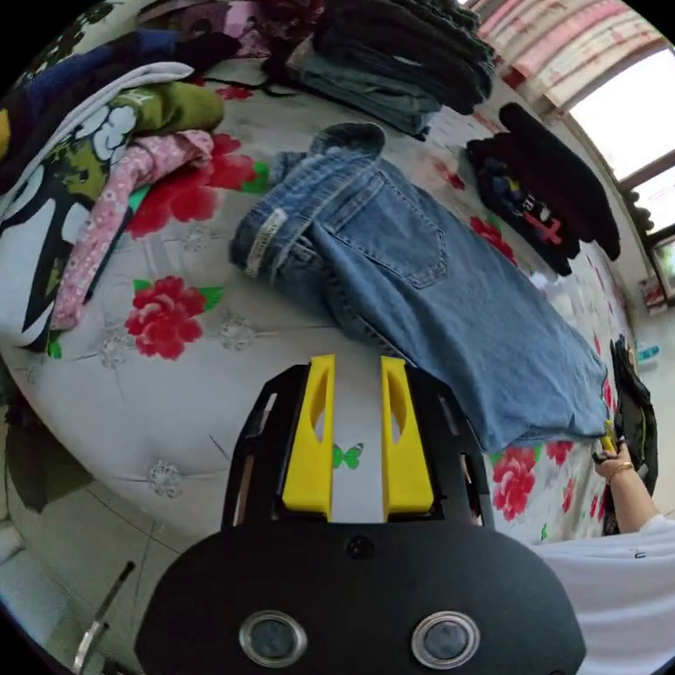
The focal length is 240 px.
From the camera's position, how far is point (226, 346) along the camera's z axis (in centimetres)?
19.9

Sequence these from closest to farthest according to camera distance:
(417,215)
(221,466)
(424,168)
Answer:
(221,466), (417,215), (424,168)

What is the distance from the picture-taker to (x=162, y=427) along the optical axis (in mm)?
160

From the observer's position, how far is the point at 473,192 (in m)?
0.42

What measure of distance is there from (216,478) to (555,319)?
61.2 cm

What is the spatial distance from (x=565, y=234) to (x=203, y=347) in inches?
28.26

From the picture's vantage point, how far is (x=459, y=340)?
0.24 metres

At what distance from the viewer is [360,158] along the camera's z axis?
0.23m

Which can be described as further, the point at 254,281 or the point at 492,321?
the point at 492,321

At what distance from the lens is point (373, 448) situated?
21.0 cm

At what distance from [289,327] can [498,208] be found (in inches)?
20.06

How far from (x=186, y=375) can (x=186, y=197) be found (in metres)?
0.20

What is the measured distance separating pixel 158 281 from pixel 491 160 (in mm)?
642

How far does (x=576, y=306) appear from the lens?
1.630 feet

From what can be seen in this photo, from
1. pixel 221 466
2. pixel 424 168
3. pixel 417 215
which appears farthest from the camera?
pixel 424 168

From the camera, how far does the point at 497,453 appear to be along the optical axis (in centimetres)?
25.6

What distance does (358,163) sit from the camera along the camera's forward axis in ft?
0.74

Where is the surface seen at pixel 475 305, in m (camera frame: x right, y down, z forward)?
(0.180, -0.046, 0.288)

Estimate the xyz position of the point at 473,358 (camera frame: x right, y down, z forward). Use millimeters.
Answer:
(157, 22, 254)

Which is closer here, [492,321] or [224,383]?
[224,383]

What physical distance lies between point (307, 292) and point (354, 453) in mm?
150

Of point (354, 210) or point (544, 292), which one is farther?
point (544, 292)

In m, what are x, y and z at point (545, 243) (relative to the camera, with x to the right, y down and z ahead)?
(0.498, -0.245, 0.436)
